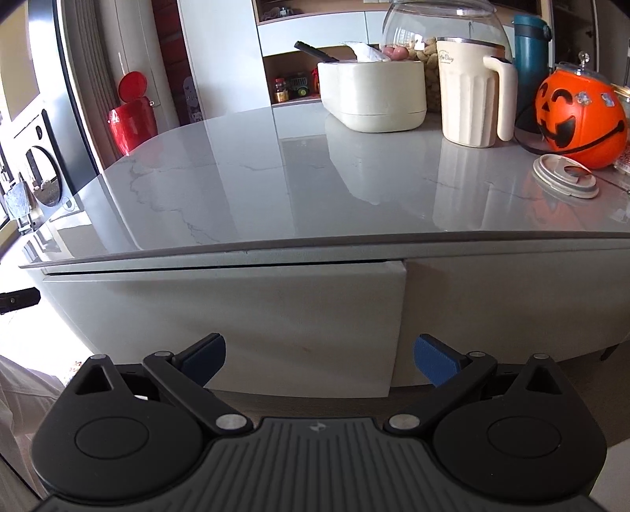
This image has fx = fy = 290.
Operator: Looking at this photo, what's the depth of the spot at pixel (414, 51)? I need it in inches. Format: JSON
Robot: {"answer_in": 14.4}
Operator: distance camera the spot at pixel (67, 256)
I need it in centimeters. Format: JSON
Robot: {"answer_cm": 24.8}
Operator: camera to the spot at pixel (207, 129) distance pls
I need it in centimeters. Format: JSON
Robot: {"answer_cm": 57.7}
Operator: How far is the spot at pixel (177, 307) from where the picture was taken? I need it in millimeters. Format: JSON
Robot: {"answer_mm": 239}
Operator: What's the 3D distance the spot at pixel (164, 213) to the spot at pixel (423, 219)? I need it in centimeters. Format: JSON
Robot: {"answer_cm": 24.8}
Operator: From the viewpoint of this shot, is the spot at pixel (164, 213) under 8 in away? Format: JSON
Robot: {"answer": false}
